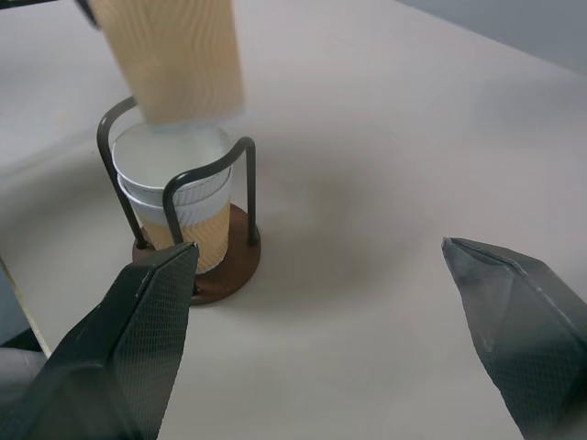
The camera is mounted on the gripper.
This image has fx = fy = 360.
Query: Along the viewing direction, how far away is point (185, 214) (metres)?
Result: 0.217m
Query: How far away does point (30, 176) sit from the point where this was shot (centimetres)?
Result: 35.8cm
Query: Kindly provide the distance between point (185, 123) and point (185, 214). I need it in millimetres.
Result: 55mm
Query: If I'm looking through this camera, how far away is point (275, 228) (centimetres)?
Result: 32.3cm
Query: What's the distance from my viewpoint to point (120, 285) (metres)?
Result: 0.070m
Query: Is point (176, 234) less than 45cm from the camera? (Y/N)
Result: Y
